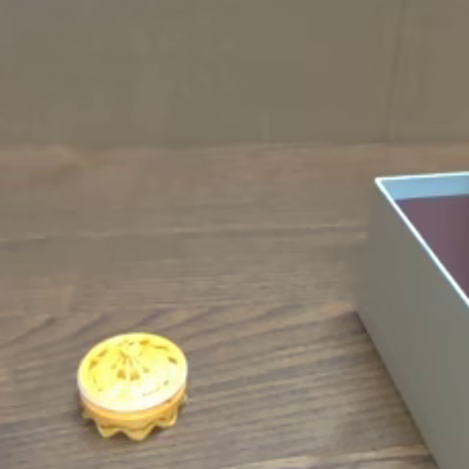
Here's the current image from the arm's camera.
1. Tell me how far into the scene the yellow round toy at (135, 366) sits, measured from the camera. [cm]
Roughly 31.8 cm
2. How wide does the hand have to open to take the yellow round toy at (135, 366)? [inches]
Roughly 1.9 in
